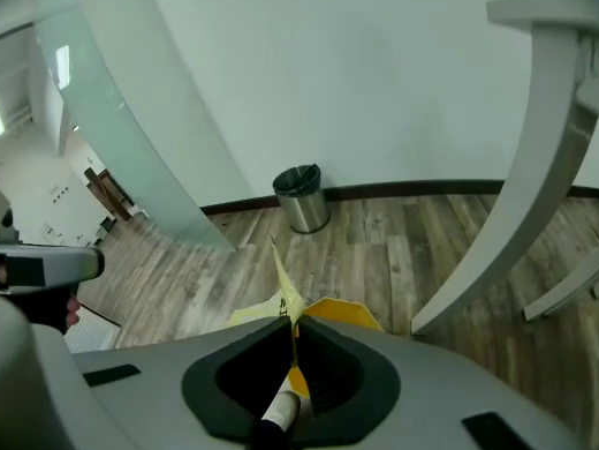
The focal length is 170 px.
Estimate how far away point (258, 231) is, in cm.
109.2
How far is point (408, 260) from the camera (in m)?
0.670
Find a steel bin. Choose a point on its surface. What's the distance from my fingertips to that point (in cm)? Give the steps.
Where the fingertips would meet: at (286, 310), depth: about 10.7 cm
Steel bin: at (302, 200), depth: about 80.0 cm
Forward = object depth - fingertip depth = 80.0 - 10.7 = 69.3 cm
Right of the fingertips: about 3.1 cm
Down from the fingertips: about -18.6 cm
Distance = sqrt(forward^2 + right^2 + down^2) = sqrt(69.3^2 + 3.1^2 + (-18.6)^2) = 71.8 cm
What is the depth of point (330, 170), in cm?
92.8
